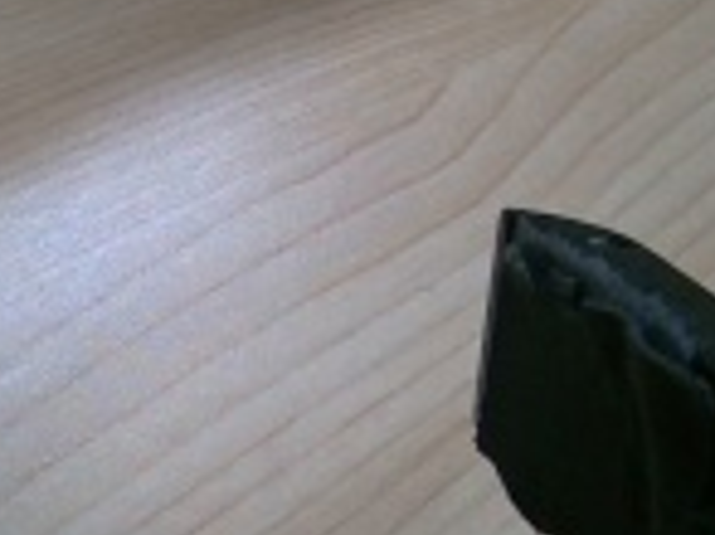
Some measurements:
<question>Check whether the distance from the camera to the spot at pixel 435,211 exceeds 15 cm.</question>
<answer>Yep.</answer>
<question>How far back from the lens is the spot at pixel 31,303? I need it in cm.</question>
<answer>~15.2 cm.</answer>
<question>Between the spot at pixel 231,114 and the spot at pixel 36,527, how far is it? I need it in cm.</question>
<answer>~7.7 cm.</answer>
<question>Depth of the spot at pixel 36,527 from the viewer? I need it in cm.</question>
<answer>~14.1 cm.</answer>
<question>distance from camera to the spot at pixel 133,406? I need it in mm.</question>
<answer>~154 mm.</answer>
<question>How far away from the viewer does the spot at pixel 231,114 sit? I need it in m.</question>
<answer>~0.181 m.</answer>
